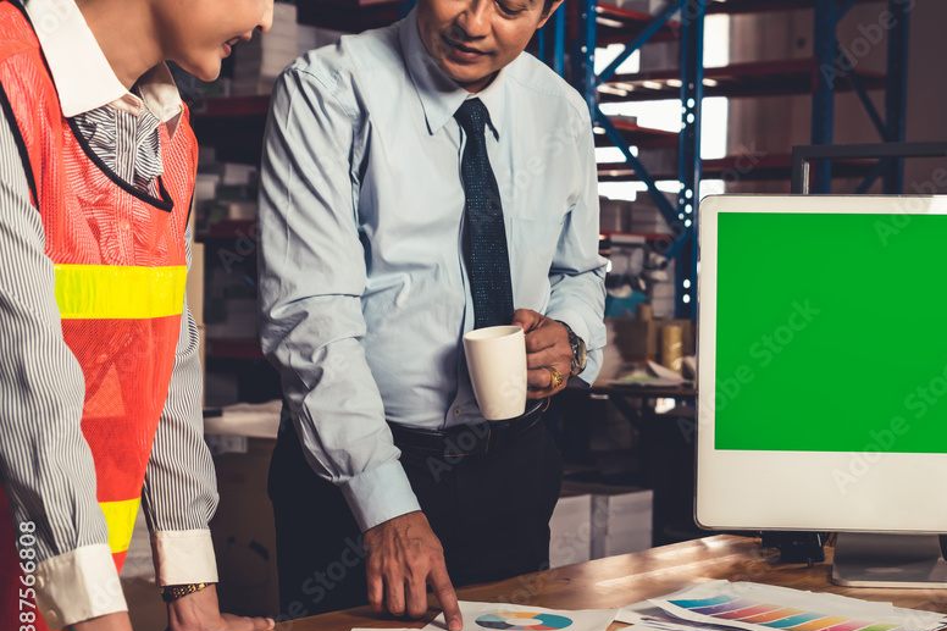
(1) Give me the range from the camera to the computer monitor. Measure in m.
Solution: 2.20 metres.
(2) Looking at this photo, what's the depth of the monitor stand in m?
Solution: 2.26 metres.
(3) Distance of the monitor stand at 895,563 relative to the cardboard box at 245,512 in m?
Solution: 1.76 metres.
